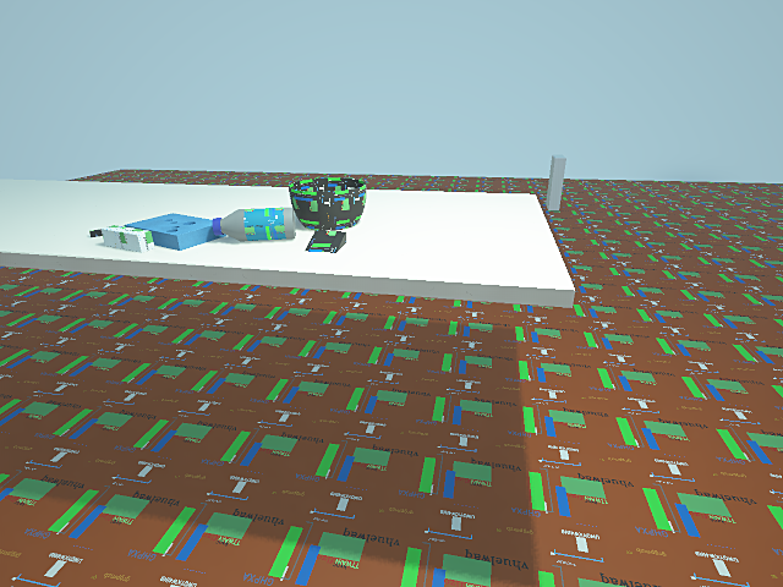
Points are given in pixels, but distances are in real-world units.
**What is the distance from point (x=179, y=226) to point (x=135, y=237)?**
7.8 cm

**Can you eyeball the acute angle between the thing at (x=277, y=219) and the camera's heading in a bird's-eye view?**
82°

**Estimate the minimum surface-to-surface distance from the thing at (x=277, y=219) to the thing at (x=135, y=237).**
9.9 cm

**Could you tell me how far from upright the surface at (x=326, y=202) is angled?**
4°

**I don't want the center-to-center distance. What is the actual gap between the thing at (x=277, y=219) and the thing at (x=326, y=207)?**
1.9 cm

